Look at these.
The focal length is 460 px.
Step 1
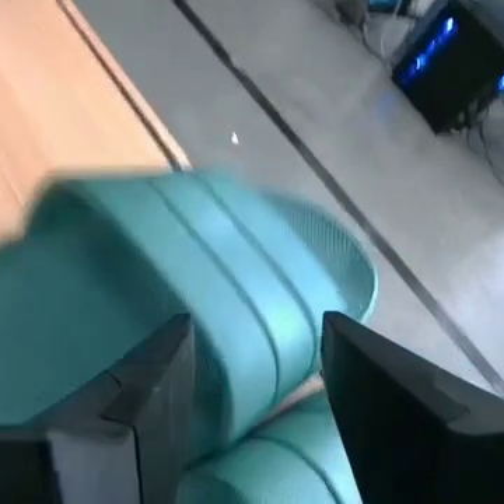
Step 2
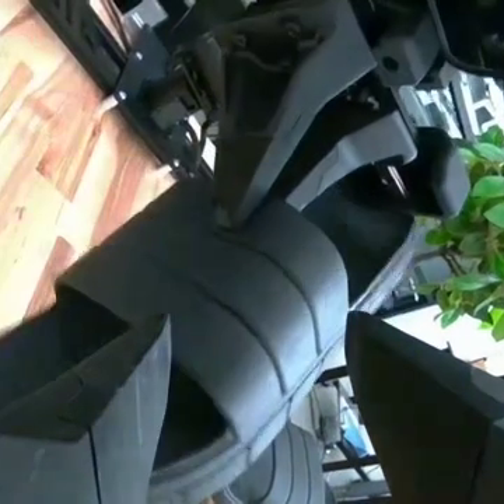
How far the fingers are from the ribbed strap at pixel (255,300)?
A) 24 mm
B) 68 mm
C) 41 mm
C
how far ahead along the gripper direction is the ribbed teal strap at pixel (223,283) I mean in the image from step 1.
22 mm
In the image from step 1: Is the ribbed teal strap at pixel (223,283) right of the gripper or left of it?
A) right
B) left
B
